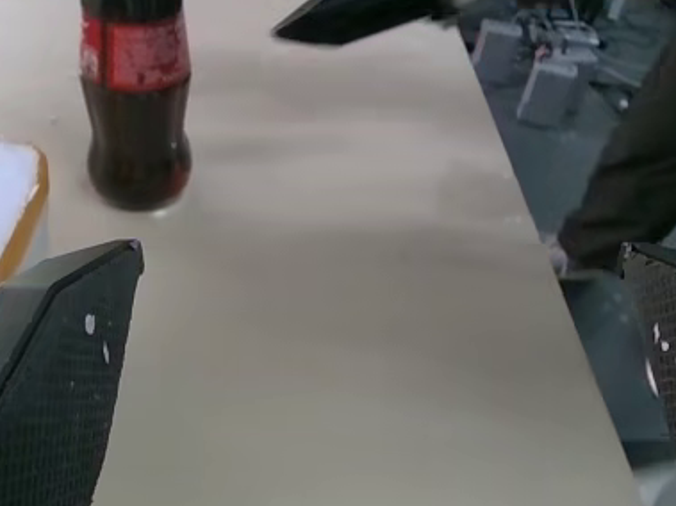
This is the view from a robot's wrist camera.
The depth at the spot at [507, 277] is 387 mm.
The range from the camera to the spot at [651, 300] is 98 mm.
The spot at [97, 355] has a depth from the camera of 85 mm.
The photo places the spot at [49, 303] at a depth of 73 mm.
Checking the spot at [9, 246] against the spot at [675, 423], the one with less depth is the spot at [675, 423].
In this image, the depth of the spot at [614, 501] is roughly 300 mm.
